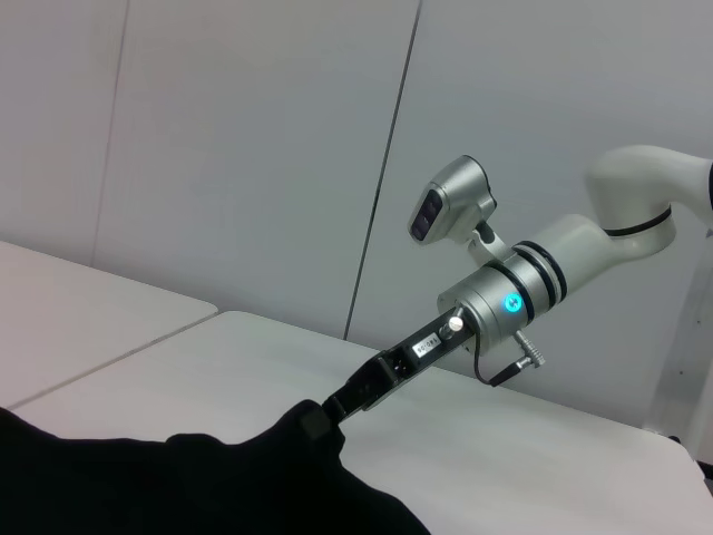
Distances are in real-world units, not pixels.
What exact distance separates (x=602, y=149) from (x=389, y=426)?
42.0 cm

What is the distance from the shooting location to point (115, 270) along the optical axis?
96.2 centimetres

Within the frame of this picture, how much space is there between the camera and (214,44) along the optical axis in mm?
877

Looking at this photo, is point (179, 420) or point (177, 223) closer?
point (179, 420)

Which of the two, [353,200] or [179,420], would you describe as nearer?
[179,420]

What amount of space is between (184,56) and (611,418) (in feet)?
2.319

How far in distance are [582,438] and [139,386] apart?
45.7 cm

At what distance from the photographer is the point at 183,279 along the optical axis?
945mm

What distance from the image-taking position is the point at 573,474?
639mm

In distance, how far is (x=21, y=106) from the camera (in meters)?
0.942

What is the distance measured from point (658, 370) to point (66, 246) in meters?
0.802

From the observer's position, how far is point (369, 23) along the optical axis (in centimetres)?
83.7

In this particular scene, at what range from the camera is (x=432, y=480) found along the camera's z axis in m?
0.567

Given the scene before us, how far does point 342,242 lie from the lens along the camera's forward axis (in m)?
0.891

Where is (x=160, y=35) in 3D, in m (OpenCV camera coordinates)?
(-0.243, -0.307, 0.888)

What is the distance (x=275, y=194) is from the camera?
89.7 cm

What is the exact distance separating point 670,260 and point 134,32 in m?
0.727

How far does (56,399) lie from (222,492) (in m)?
0.194

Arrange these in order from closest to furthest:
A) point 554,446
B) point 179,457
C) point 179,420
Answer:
1. point 179,457
2. point 179,420
3. point 554,446

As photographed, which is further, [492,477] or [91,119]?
[91,119]

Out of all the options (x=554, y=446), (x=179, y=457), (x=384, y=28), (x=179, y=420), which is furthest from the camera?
(x=384, y=28)

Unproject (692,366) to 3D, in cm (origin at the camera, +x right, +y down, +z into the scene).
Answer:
(94.0, 25.9, 187.7)

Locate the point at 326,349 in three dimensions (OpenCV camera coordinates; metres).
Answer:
(-0.027, 0.096, 0.836)
